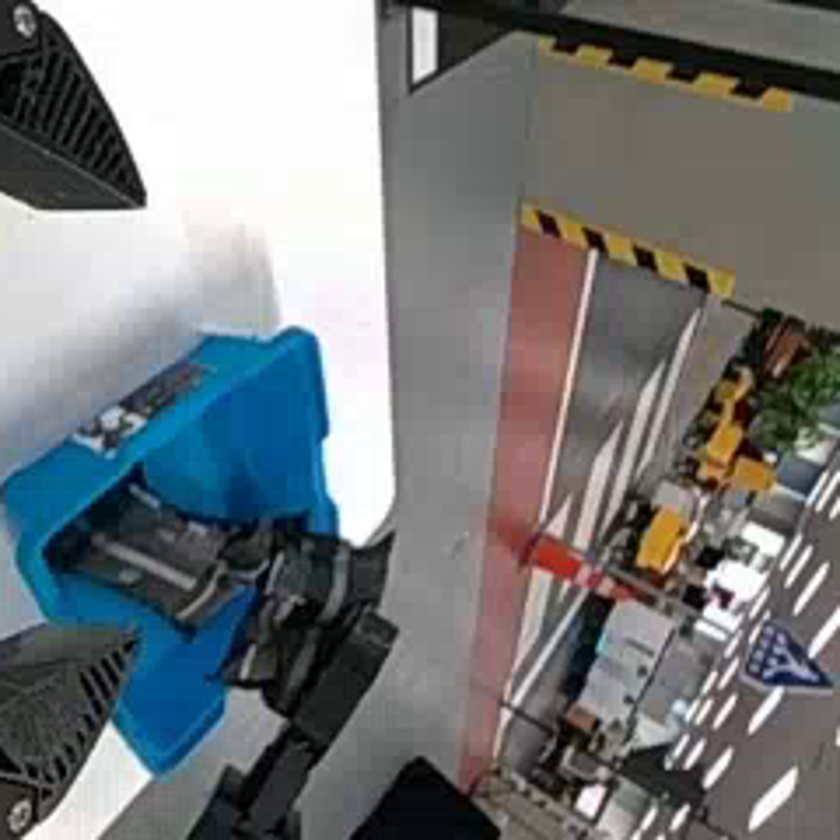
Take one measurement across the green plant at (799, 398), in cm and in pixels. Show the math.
Real size ~ 74.5 cm
Opposite edges: (770, 381), (821, 411)
Apparent size = sqrt((821 - 770)**2 + (411 - 381)**2) = 59 px
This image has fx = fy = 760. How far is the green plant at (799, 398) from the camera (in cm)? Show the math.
Depth = focal length * real size / apparent size = 760 * 74.5 / 59 = 959.7 cm
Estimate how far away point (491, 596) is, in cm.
481.9
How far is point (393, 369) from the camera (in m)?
2.500
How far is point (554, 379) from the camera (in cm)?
406.6
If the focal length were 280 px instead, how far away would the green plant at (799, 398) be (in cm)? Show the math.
Depth = focal length * real size / apparent size = 280 * 74.5 / 59 = 353.6 cm
